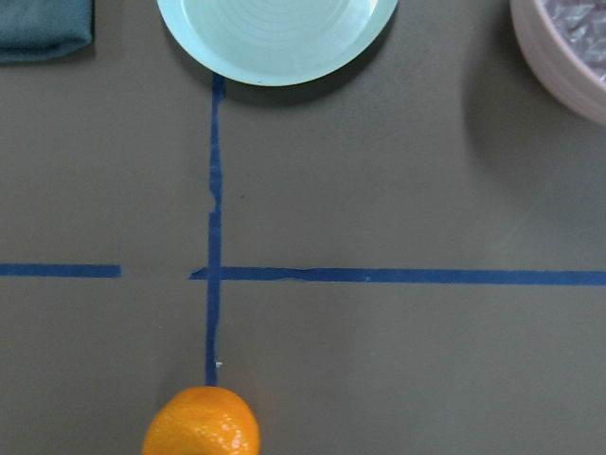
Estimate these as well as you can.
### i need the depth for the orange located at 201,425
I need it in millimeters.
271

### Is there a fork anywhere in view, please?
No, there isn't.

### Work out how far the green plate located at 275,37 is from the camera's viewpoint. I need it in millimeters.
329

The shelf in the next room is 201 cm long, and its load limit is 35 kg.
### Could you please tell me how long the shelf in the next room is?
201 cm

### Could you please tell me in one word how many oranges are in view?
One

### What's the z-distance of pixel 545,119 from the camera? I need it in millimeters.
311

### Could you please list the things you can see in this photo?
Pale green plate, orange, pink bowl-like dish, folded cloth, blue tape

